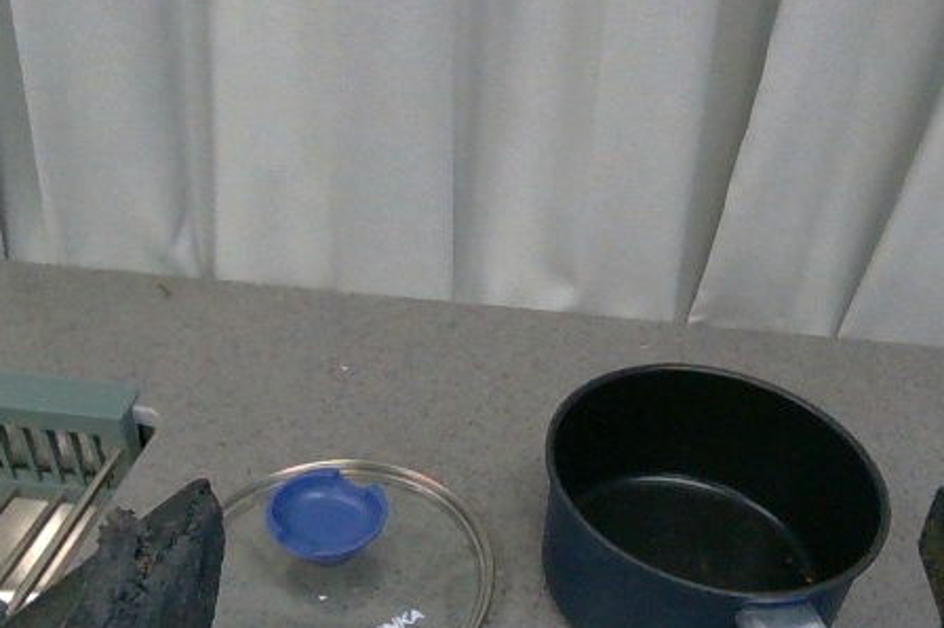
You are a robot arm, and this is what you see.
1. Would the jaws have to travel up or down in the wrist-cam image to be aimed directly at the lid @ 355,589? Format: JSON
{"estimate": "down"}
2. Give the end-effector-frame move to the pot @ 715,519, all three parts. (in cm) Format: JSON Count right and down and forward as positive.
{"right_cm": 12.7, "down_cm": 27.0, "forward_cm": 31.1}
3. What distance along the pointing axis separates the jaws from the lid @ 355,589, in cm? Format: JSON
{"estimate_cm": 25.1}
4. is the gripper right of the lid @ 355,589
Format: JSON
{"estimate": true}
